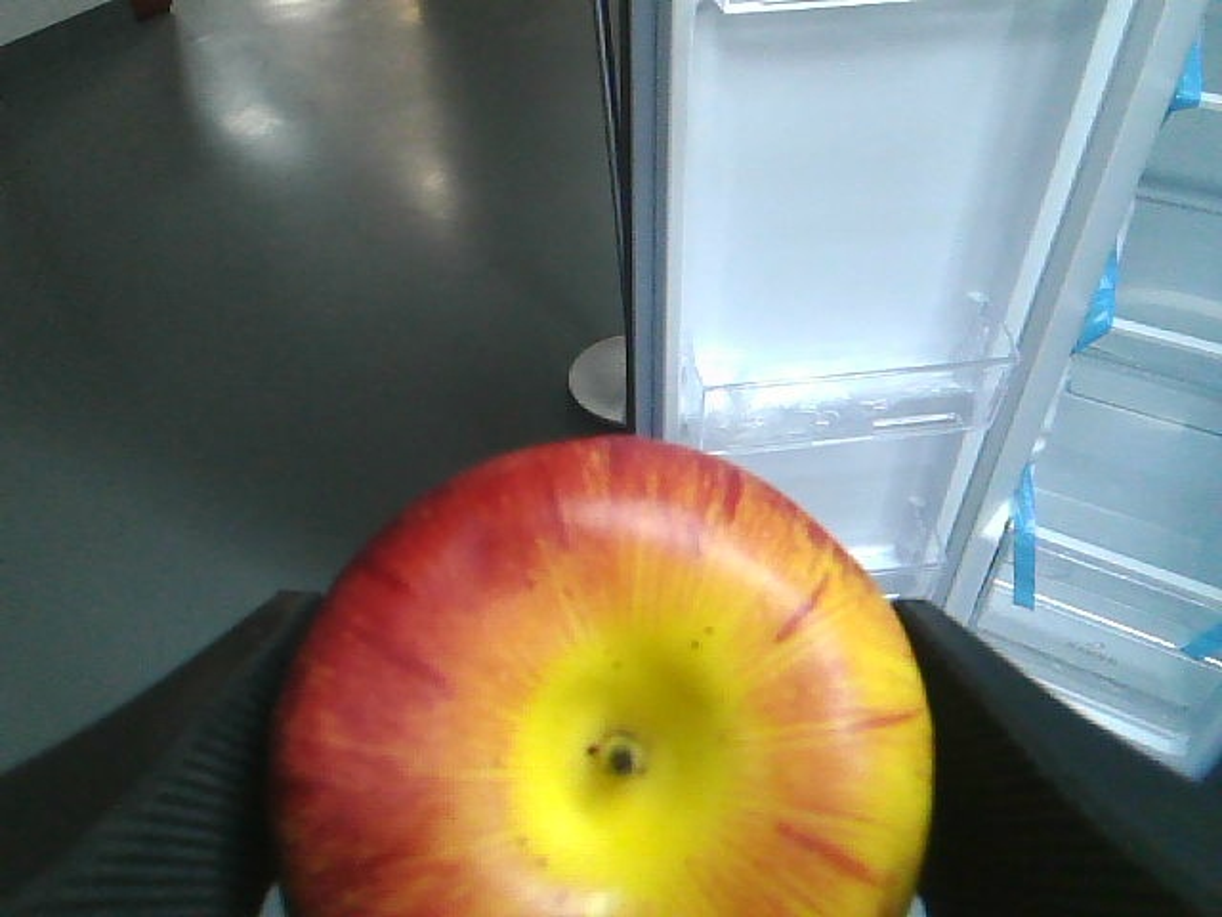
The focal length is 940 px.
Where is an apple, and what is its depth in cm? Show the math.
Position in the image: (604, 686)
Endpoints: (289, 676), (919, 676)
Apparent span = 919 - 289 = 630 px
True span ~ 6.4 cm
Distance from the camera = focal length * true span / apparent span = 940 * 6.4 / 630 = 9.5 cm
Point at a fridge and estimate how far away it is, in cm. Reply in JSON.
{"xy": [898, 209], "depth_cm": 75.2}
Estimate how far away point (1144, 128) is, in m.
0.760
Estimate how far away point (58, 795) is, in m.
0.073
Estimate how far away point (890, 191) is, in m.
0.740
